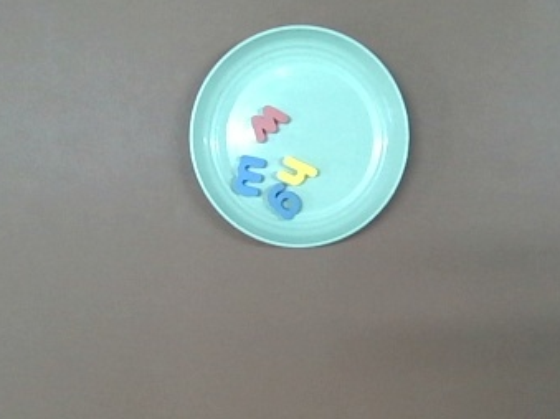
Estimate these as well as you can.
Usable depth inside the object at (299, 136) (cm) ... 2 cm
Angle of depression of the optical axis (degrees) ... 87°
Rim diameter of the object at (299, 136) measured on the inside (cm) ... 19 cm
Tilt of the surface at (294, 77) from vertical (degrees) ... 89°
